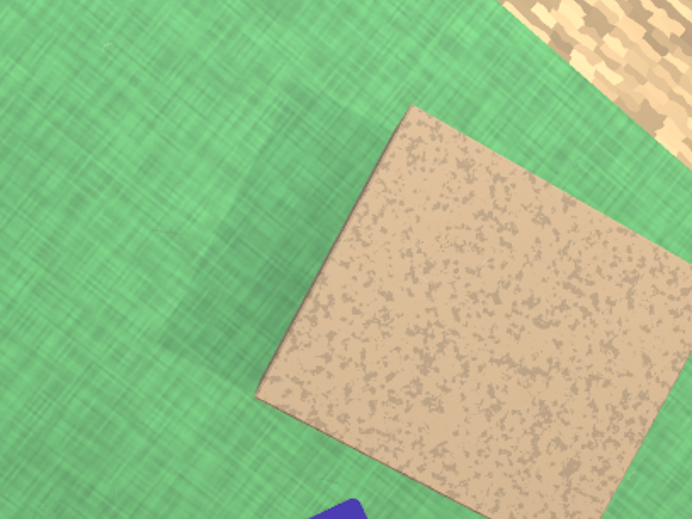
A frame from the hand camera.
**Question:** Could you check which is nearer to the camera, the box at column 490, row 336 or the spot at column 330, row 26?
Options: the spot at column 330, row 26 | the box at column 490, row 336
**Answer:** the box at column 490, row 336

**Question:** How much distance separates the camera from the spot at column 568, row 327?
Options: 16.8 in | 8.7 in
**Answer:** 8.7 in

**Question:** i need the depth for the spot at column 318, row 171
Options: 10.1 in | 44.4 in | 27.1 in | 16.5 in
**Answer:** 10.1 in

